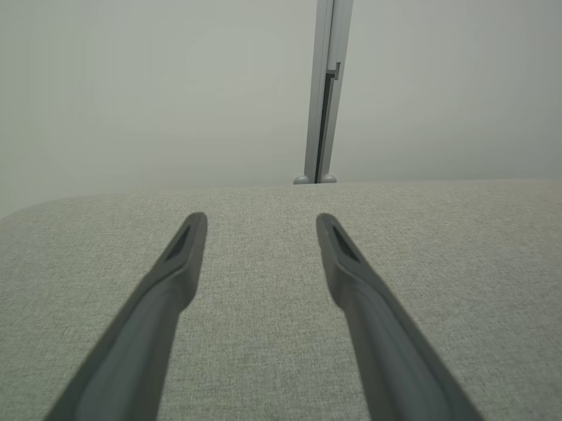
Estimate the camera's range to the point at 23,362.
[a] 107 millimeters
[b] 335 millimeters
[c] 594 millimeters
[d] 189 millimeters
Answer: d
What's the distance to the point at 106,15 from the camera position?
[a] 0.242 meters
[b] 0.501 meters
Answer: b
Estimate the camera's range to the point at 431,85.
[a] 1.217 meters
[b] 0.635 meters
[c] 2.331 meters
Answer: b
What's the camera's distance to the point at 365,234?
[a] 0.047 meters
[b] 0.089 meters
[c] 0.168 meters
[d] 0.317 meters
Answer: d
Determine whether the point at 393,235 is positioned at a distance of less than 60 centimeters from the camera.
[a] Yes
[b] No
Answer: a
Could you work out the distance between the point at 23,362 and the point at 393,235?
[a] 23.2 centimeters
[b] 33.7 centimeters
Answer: b
